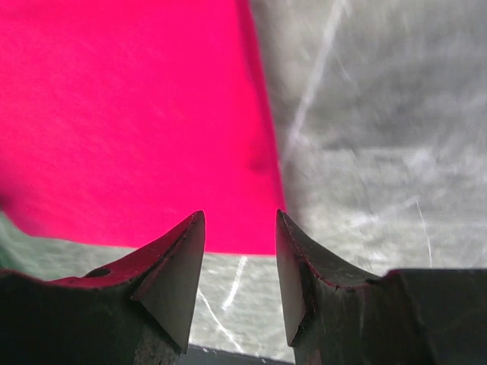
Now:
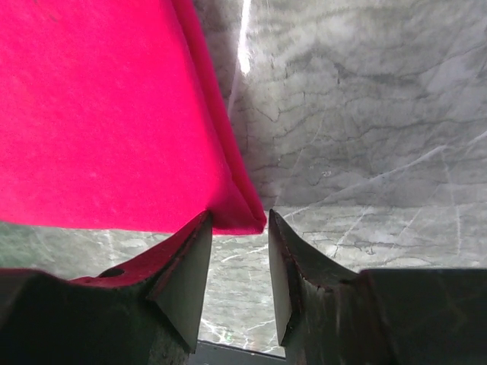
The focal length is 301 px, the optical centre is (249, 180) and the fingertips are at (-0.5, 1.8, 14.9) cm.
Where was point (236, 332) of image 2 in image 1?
[252, 340]
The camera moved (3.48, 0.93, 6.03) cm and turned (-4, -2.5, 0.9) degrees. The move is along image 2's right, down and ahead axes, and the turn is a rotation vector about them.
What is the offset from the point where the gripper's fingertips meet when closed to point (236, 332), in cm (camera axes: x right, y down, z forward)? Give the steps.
In image 1: (252, 340)
Lens distortion: small
With the camera's turn undone = (252, 340) rotated by (4, 2.5, -0.9) degrees = (267, 314)
Shift in x = 267 - 236 = 31 px
Pixels from centre = 267 - 249 = 18 px
Depth = (focal length · move right - pixels from centre · move ahead) / shift = (301 · 3.48 - 18 · 6.03) / 31 = (1047.48 - 108.54) / 31 = 938.94 / 31 = 30.3 cm
Right of the camera ≈ -1.4 cm
Down from the camera ≈ 15.4 cm
From the fingertips = (right, down, depth) - fingertips = (-1.4, 15.4, 30.3) - (-0.5, 1.8, 14.9) = (-0.9, 13.6, 15.4) cm
Is that point where the fingertips would close? no
